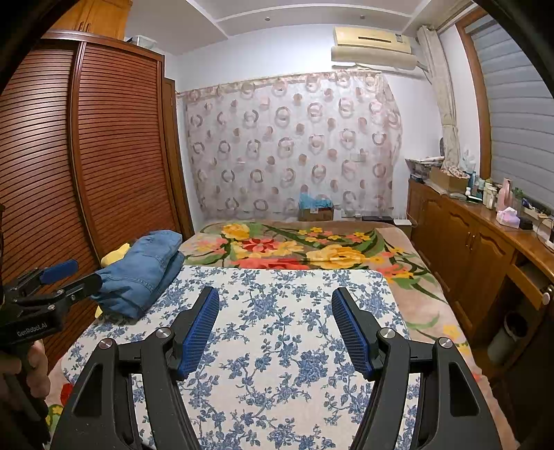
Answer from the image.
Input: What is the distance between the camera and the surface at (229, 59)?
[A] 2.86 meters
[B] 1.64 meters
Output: B
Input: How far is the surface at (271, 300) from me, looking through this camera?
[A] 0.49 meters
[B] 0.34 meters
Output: A
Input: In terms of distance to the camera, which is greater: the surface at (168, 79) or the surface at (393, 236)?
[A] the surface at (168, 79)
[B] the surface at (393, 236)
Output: A
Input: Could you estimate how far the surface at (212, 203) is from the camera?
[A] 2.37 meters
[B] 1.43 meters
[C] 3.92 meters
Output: A
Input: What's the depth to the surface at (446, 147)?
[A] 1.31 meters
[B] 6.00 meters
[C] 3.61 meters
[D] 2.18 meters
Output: A
